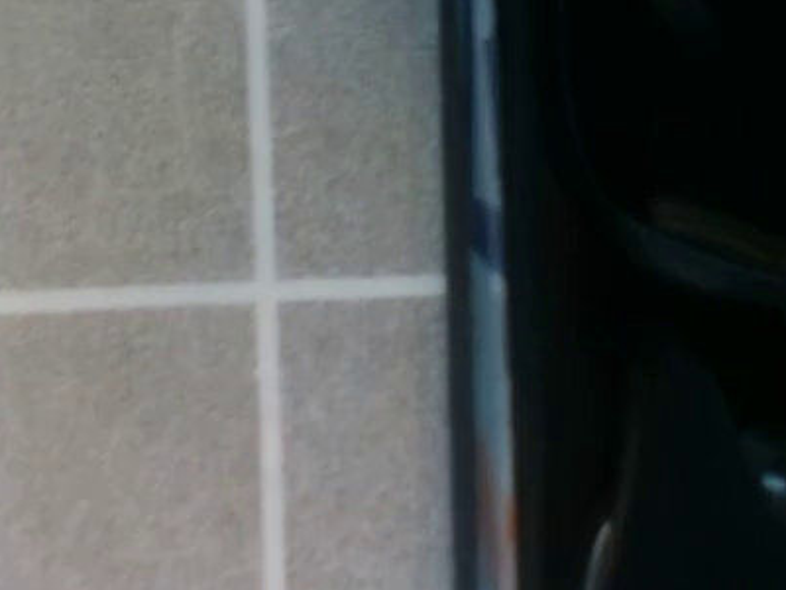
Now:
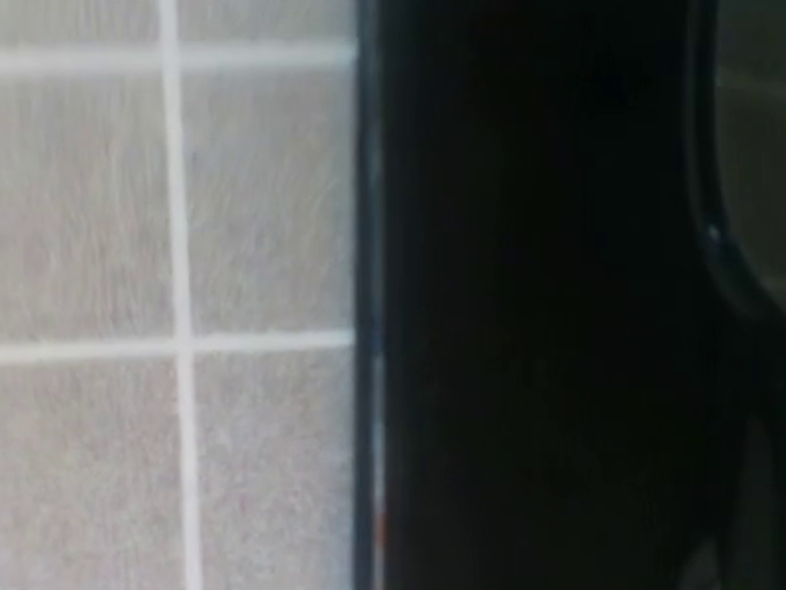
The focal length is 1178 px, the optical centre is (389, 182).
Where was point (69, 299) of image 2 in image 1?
[119, 232]
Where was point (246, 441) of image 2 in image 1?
[342, 417]
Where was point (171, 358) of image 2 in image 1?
[250, 308]
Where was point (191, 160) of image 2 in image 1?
[277, 52]
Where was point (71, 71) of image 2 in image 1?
out of view
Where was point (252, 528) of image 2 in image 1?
[349, 529]
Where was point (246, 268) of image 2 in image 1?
[345, 193]
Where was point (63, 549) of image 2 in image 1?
[106, 558]
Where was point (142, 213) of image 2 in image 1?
[213, 120]
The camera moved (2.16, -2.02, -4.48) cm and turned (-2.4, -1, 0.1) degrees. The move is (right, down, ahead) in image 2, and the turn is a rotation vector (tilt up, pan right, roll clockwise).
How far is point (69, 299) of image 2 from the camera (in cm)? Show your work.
In image 1: (119, 232)
Lens distortion: small
Corrected for the turn = (119, 232) rotated by (2.4, 1, -0.1) degrees = (141, 183)
Shift in y = 183 - 299 = -116 px
Pixels from centre = 183 - 182 = 1 px
Depth = (focal length * move down - pixels from centre * move ahead) / shift = (1178 * (-2.02) - 1 * (-4.48)) / (-116) = (-2379.56 - (-4.48)) / (-116) = -2375.08 / (-116) = 20.5 cm
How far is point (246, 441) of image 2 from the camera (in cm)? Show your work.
In image 1: (342, 417)
Lens distortion: small
Corrected for the turn = (342, 417) rotated by (2.4, 1, -0.1) degrees = (363, 366)
Shift in x = 363 - 246 = 117 px
Pixels from centre = 363 - 389 = -26 px
Depth = (focal length * move right - pixels from centre * move ahead) / shift = (1178 * 2.16 - (-26) * (-4.48)) / 117 = (2544.48 - 116.48) / 117 = 2428 / 117 = 20.8 cm
